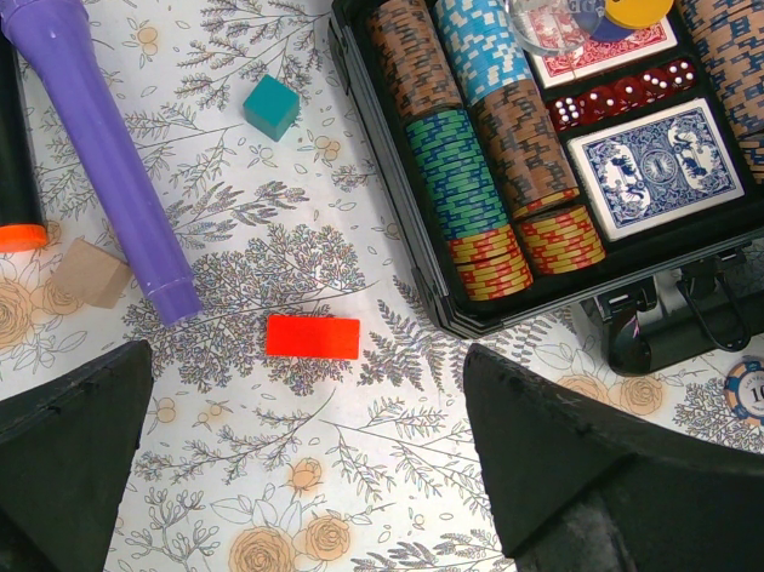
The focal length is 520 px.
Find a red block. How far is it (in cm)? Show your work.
Pixel: (298, 336)
Edge pixels: (266, 335), (358, 339)
Size in pixels = sqrt((358 - 266)^2 + (339 - 335)^2) = 92 px
Physical size: about 5.4 cm
Distance from the camera = focal length * physical size / size in pixels = 520 * 5.4 / 92 = 30.5 cm
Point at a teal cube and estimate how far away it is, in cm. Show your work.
Pixel: (271, 104)
Edge pixels: (251, 93), (292, 122)
Size in pixels = sqrt((292 - 251)^2 + (122 - 93)^2) = 50 px
Physical size: about 3.0 cm
Distance from the camera = focal length * physical size / size in pixels = 520 * 3.0 / 50 = 31.2 cm
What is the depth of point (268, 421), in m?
0.317
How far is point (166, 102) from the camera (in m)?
0.337
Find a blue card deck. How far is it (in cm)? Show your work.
Pixel: (653, 162)
Edge pixels: (638, 119), (673, 219)
Size in pixels = sqrt((673 - 638)^2 + (219 - 119)^2) = 106 px
Physical size: about 6.5 cm
Distance from the camera = focal length * physical size / size in pixels = 520 * 6.5 / 106 = 31.9 cm
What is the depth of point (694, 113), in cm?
31.5
